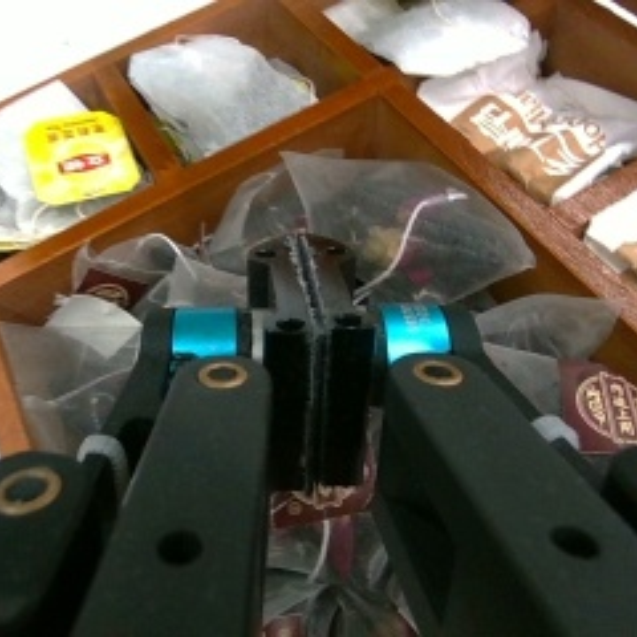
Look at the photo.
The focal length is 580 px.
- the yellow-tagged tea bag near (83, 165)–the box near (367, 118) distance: 7.9 cm
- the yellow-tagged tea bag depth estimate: 15.8 cm
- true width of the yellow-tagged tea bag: 2.7 cm
